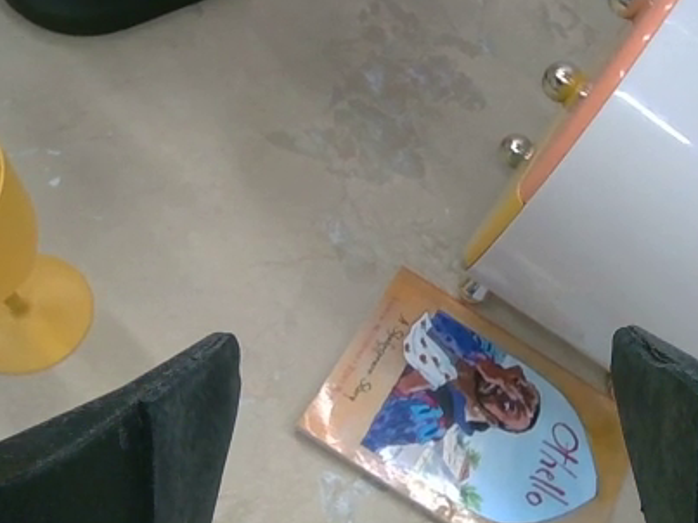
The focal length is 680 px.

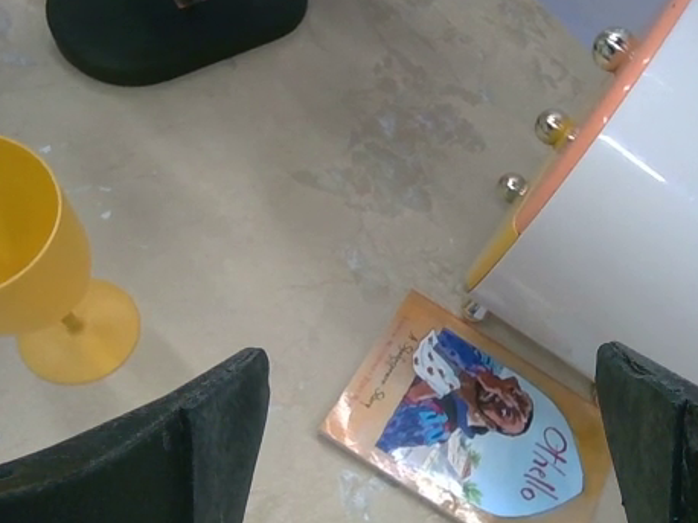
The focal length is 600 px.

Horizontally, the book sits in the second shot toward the right.
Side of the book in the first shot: right.
